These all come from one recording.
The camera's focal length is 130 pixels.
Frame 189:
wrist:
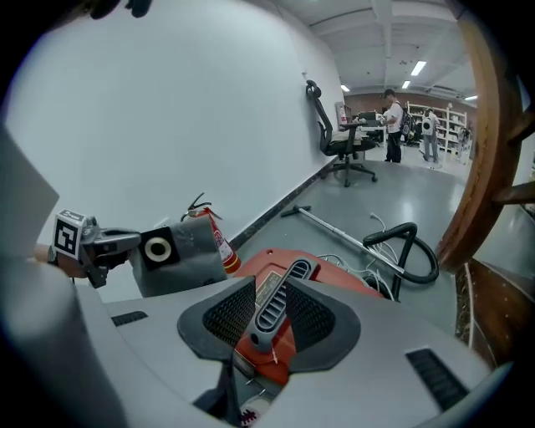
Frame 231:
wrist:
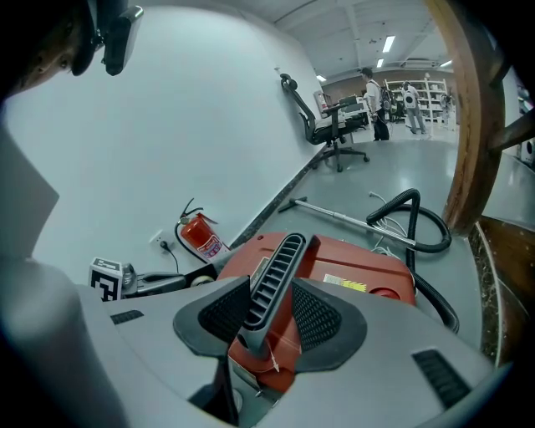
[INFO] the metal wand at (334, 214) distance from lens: 664 millimeters.
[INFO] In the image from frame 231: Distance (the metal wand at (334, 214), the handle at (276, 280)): 670 millimeters.
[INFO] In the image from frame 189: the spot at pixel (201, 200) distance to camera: 631 millimeters.
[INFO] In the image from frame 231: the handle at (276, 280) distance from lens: 105 millimeters.
